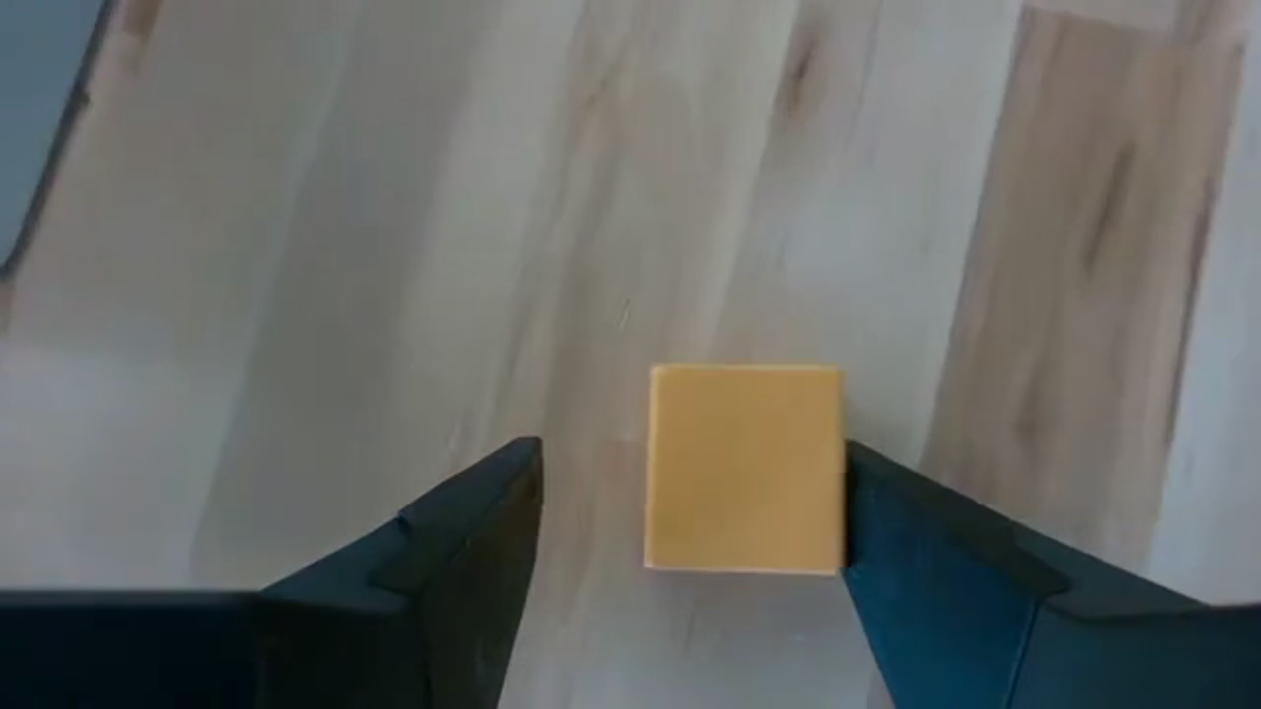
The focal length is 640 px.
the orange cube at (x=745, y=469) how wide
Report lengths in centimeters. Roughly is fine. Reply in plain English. 3cm
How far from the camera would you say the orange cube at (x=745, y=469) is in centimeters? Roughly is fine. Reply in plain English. Looks like 10cm.
